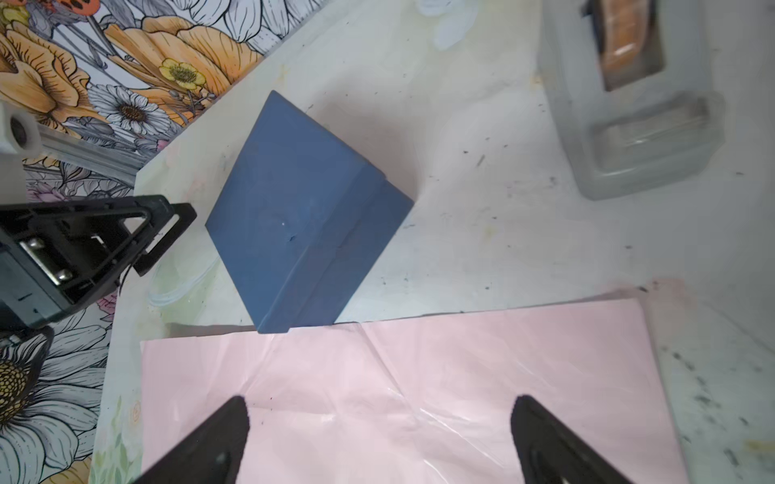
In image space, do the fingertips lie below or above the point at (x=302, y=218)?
below
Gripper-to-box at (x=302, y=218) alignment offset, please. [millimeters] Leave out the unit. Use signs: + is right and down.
(-50, -27)
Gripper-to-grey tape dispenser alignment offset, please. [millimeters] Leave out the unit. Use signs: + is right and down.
(125, -87)
